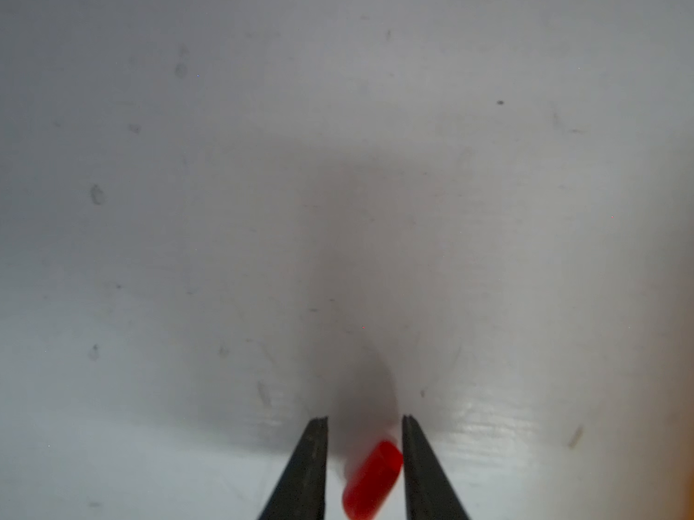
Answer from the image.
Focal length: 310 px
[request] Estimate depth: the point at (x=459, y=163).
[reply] 90 millimeters
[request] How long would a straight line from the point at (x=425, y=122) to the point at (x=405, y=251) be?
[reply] 36 millimeters
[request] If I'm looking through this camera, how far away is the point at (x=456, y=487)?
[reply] 103 millimeters
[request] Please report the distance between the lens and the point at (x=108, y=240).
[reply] 104 millimeters
